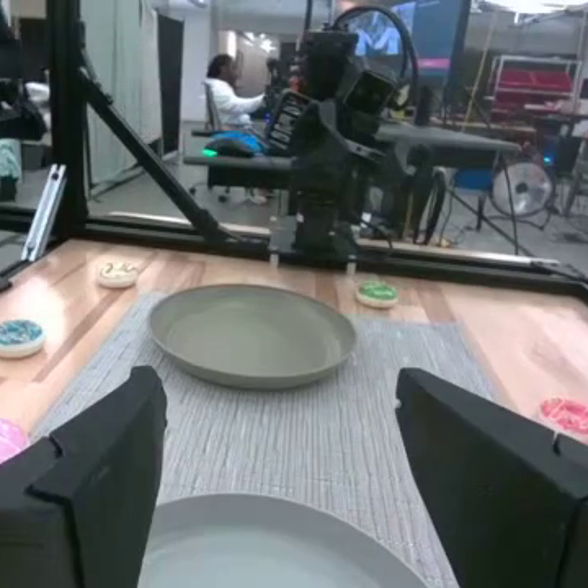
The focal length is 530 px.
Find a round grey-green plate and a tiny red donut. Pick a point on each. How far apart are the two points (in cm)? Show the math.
Round grey-green plate: pixel (253, 337), depth ≈ 51.4 cm
Tiny red donut: pixel (569, 417), depth ≈ 41.6 cm
Difference in the image plane ≈ 25.2 cm
Depth difference = 51.4 - 41.6 = 9.8 cm
Total distance = √(difference in the image plane² + depth difference²) = √(25.2² + 9.8²) = 27.0 cm
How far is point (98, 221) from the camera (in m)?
0.814
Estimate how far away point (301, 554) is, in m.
0.280
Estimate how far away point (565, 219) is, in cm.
423.0
